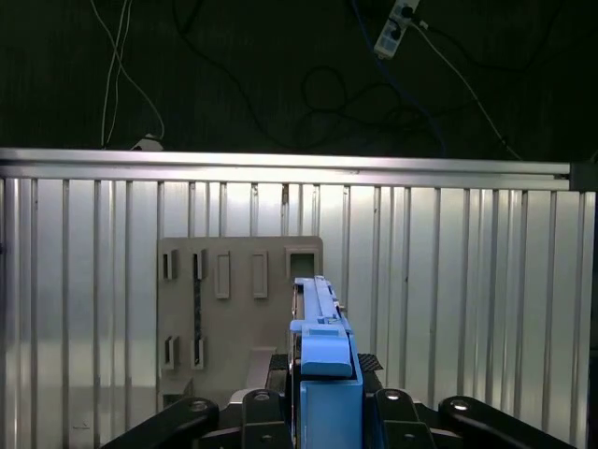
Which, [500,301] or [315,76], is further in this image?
[315,76]

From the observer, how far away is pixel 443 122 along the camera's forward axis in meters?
1.325

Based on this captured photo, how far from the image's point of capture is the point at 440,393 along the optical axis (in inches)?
19.30

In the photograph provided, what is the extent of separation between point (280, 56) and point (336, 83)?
0.217m

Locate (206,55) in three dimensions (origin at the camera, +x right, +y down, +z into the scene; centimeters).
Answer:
(-31.6, -60.2, 128.4)

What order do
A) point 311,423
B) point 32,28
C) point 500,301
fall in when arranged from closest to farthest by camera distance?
point 311,423
point 500,301
point 32,28

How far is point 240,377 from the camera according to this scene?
472mm

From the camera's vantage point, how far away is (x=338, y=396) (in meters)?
0.125

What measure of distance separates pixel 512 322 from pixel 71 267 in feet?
1.911

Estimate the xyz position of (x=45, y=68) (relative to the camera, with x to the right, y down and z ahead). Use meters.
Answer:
(-0.871, -0.554, 1.271)

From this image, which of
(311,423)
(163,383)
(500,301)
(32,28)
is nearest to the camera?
(311,423)

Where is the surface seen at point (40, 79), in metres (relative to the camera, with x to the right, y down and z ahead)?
(-0.887, -0.518, 1.270)

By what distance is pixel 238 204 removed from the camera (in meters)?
0.477

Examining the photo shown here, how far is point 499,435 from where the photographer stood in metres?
0.098

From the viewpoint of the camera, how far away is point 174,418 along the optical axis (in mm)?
101

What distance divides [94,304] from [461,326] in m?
0.480

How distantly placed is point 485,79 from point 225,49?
3.058ft

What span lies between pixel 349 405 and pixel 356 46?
4.523ft

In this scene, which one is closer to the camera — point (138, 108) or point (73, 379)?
point (73, 379)

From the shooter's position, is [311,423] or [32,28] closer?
[311,423]

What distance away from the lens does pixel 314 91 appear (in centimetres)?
130.0

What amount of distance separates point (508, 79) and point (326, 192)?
122.0 cm

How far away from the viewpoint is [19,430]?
18.64 inches
